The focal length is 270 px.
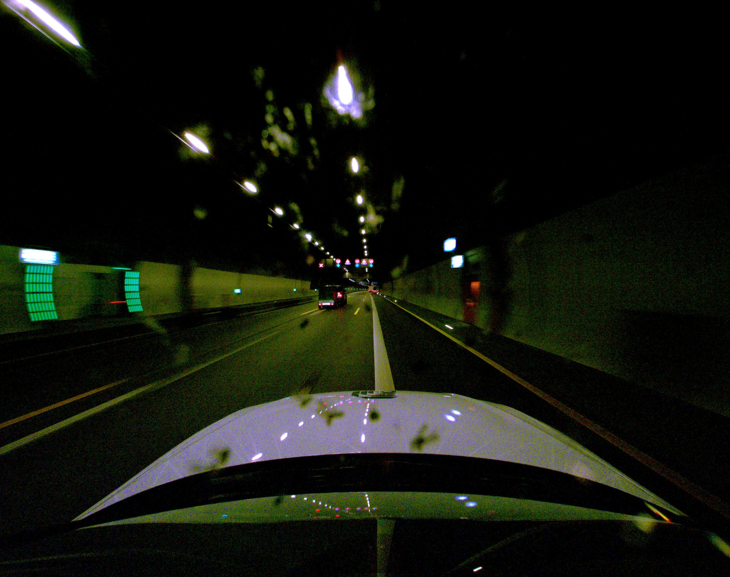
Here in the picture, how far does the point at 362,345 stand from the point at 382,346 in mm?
520

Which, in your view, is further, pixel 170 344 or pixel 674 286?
pixel 170 344

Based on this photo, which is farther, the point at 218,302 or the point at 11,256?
the point at 218,302

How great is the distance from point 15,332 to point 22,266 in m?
2.32

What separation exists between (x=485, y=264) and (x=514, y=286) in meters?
2.13

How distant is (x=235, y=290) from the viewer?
25.4 metres

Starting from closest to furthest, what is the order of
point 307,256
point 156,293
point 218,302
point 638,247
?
point 638,247 < point 156,293 < point 218,302 < point 307,256

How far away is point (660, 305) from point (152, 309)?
20.0m

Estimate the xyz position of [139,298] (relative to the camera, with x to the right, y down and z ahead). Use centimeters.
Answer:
(-1248, 62, 1480)

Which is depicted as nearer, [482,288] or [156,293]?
[482,288]

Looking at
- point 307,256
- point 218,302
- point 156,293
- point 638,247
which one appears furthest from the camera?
point 307,256

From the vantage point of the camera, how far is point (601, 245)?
16.2 feet

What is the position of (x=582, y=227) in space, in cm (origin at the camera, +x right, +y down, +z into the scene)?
(410, -113, 528)

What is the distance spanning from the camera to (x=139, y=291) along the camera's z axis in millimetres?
14811

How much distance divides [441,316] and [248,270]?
21034 mm

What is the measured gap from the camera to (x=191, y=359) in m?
6.07

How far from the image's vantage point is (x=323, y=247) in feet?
133

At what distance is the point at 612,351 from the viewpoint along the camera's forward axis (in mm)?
4677

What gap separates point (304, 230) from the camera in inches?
1149

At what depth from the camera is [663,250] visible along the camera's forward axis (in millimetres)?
3926

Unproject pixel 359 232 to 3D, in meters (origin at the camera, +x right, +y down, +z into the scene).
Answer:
(-1.19, -5.94, 30.44)

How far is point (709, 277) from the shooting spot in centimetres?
342

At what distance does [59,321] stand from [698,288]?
18.9 metres
